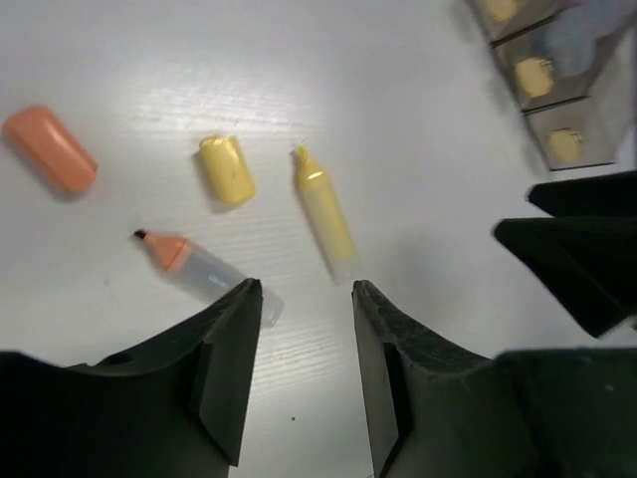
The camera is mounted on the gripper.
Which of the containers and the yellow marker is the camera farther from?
The containers.
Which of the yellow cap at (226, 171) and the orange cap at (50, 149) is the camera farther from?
The yellow cap.
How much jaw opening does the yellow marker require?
26 mm.
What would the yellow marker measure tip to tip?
100 mm.
